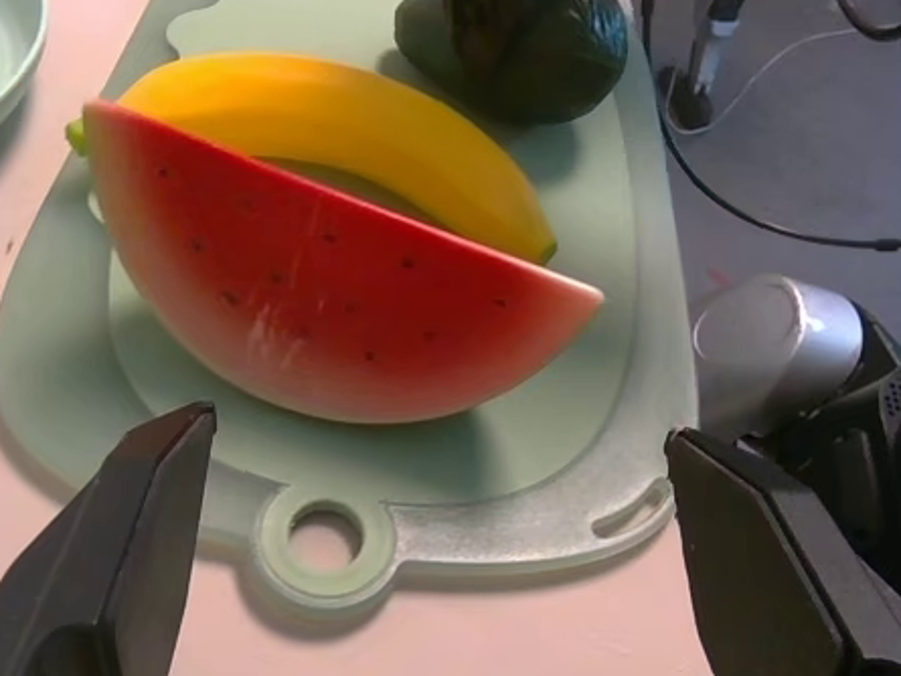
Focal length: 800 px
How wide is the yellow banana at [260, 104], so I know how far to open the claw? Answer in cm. Something like 3.4 cm.
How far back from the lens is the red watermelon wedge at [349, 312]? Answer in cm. That's 18.5 cm.
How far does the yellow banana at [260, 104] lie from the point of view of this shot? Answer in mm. 265 mm.
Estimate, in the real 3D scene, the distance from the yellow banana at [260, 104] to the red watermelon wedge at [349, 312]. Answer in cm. My estimate is 11.7 cm.
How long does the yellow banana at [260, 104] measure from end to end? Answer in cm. I'd say 12.4 cm.
